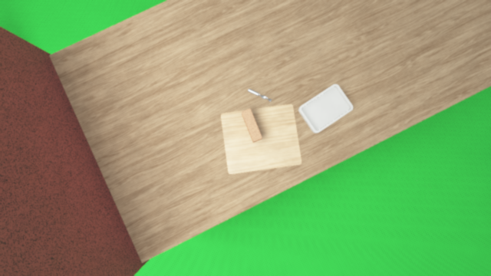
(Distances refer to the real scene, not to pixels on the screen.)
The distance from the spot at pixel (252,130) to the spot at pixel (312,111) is 22.8 cm.
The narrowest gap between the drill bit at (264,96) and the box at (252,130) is 5.8 cm.
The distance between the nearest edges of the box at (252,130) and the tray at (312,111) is 15.6 cm.
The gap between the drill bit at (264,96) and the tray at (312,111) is 9.8 cm.
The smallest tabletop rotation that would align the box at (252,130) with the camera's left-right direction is 68°.
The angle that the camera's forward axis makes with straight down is 5°.
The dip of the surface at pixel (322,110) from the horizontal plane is 0°.
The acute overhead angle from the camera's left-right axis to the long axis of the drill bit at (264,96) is 26°.
